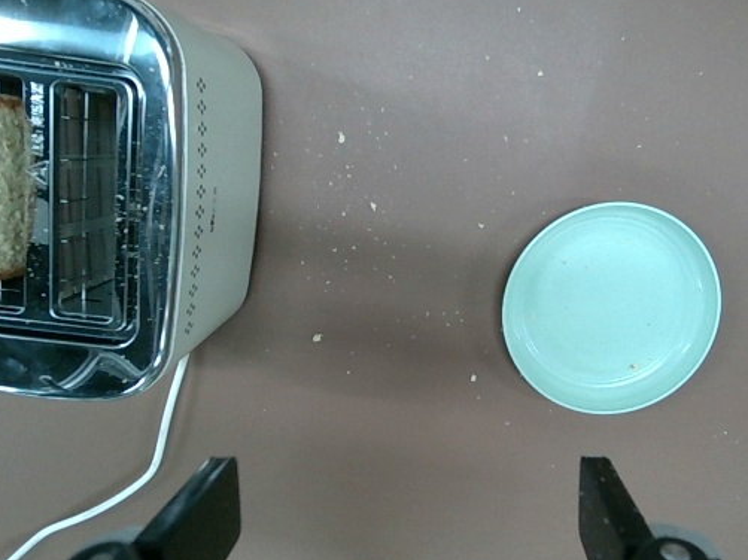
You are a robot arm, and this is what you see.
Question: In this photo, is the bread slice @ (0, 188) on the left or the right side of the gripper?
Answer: Left

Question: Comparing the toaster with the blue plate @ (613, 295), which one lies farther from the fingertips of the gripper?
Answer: The blue plate

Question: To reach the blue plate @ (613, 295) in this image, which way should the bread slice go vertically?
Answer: Down

